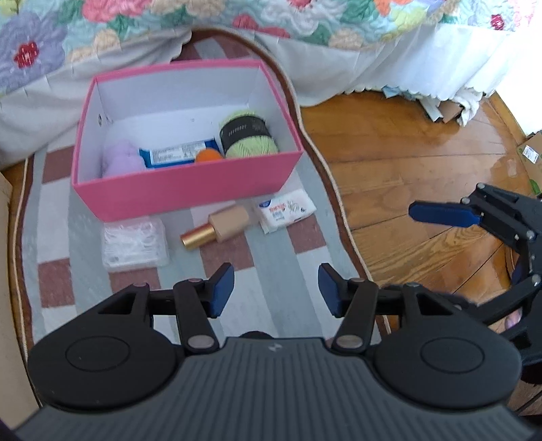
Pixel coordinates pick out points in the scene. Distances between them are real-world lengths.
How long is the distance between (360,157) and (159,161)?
1.288ft

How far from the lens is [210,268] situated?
0.328 metres

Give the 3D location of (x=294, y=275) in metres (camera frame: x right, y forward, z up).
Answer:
(0.031, 0.356, -0.096)

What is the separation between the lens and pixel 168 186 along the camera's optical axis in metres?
0.281

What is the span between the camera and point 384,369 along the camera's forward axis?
0.045m

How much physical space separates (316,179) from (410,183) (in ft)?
0.841

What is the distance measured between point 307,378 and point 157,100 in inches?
17.94

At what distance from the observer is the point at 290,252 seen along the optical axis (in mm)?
370

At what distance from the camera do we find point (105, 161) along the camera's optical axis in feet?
1.050

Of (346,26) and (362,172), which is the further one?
(362,172)

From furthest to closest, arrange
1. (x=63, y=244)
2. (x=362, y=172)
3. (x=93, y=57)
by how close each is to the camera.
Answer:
(x=362, y=172)
(x=93, y=57)
(x=63, y=244)

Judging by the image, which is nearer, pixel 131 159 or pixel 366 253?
pixel 131 159

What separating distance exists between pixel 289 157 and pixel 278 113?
0.089 m

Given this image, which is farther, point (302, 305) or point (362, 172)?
point (362, 172)

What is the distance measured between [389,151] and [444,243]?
0.256 m

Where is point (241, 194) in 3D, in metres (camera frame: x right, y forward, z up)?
(-0.047, 0.370, 0.021)

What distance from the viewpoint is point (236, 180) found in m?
0.325

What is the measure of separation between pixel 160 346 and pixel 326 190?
40.8 cm

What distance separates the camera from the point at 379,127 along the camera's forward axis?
582 millimetres

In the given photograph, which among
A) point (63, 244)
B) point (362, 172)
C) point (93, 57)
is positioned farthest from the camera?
point (362, 172)

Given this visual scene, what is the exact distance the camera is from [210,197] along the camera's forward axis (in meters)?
0.347

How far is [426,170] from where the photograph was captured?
1.877 feet

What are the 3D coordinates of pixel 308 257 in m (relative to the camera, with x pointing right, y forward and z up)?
(0.052, 0.374, -0.073)
